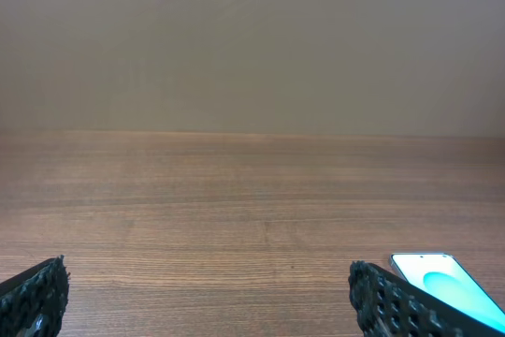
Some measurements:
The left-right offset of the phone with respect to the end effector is 22.8 centimeters right.
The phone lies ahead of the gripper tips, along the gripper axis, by 16.6 centimeters.
